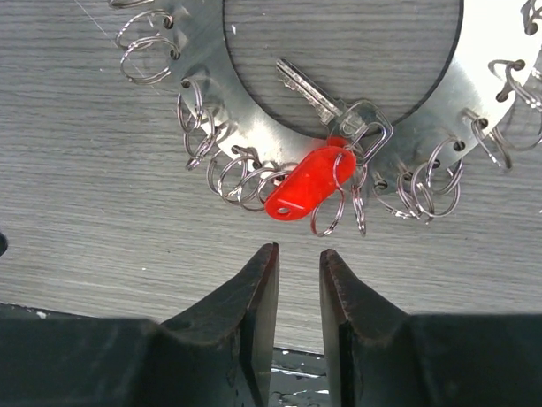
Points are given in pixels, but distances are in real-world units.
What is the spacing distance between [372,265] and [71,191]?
6.36 inches

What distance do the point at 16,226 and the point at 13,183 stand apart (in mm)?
30

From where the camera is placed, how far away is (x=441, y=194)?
157mm

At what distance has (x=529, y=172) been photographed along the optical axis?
0.143 meters

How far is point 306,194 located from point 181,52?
7.7 cm

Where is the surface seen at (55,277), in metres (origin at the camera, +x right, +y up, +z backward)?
(-0.133, -0.046, -0.249)

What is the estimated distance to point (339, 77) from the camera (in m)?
0.147

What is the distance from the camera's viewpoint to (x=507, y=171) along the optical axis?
0.145 metres

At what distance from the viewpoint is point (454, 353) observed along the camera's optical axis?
0.101 ft

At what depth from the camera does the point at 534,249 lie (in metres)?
0.157

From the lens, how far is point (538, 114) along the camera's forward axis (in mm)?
133

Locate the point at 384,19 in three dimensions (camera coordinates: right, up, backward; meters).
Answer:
(0.040, 0.066, -0.133)

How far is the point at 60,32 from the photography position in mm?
170

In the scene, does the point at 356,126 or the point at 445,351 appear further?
the point at 356,126

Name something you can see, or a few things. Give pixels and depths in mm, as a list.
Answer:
- plate (488, 47): 128 mm

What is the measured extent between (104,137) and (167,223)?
0.051 metres

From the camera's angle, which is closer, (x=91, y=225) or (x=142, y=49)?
(x=142, y=49)

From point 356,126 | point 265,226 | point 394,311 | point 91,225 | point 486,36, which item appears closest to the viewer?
point 394,311
